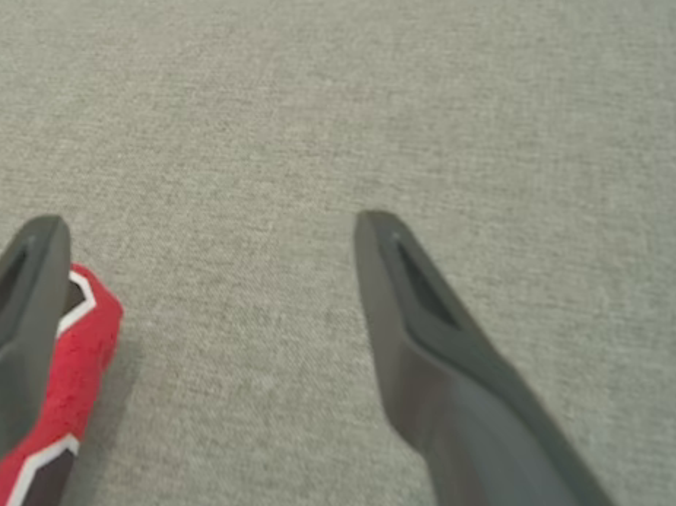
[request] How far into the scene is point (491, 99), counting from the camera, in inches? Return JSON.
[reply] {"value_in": 9.3}
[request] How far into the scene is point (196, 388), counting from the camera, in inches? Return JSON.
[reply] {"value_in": 6.9}
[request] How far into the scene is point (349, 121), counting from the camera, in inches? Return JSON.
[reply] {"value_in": 9.2}
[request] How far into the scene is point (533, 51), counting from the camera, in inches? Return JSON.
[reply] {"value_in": 9.8}
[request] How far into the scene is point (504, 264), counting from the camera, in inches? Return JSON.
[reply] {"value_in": 7.6}
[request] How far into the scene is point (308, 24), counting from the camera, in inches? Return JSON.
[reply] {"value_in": 10.8}
